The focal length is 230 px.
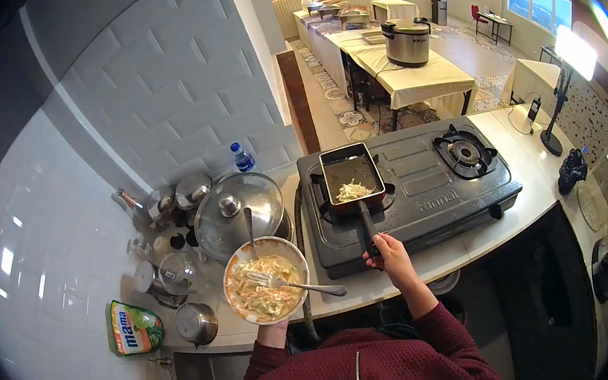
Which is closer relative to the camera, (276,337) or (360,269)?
(276,337)

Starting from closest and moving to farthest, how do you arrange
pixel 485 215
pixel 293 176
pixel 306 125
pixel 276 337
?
pixel 276 337
pixel 485 215
pixel 293 176
pixel 306 125

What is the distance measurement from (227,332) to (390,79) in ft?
5.96

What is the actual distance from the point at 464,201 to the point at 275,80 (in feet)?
3.07

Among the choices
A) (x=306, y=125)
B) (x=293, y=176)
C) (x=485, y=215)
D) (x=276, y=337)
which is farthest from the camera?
(x=306, y=125)

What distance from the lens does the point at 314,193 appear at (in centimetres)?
64.1

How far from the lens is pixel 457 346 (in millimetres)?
263

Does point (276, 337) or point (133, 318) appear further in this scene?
point (133, 318)

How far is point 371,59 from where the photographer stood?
1.73 m

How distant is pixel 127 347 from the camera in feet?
1.36

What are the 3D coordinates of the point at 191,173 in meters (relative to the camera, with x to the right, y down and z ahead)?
(-0.438, -0.066, 0.797)

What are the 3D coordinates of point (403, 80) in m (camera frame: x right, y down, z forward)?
(0.731, -0.816, 1.408)

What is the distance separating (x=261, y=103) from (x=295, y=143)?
21.8cm

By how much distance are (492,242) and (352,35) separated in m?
2.52

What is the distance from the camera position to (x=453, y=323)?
0.968 feet

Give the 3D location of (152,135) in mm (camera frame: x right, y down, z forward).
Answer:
(-534, -198, 647)

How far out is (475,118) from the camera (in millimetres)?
750

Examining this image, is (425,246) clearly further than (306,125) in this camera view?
No

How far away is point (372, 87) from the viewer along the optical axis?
2279 millimetres

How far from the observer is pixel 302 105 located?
1.61m

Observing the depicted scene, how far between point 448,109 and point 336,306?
2294 millimetres

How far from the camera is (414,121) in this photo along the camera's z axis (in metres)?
2.12

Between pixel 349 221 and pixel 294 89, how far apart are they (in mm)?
1229
